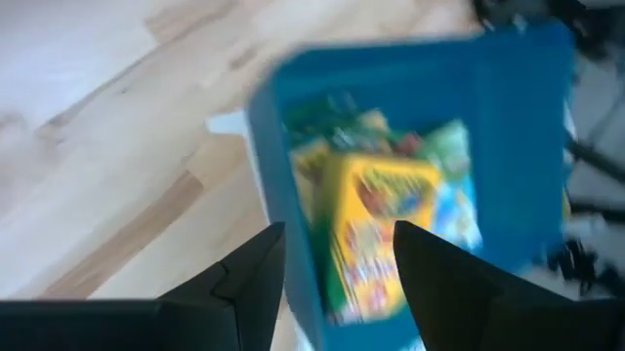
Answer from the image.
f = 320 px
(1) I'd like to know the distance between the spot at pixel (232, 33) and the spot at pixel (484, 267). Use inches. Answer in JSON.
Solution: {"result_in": 12.5}
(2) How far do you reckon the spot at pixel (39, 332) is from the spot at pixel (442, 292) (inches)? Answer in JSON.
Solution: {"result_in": 2.9}
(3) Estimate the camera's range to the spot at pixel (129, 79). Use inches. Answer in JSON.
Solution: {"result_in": 10.9}
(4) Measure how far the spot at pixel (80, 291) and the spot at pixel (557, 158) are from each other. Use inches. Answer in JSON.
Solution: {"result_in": 17.4}
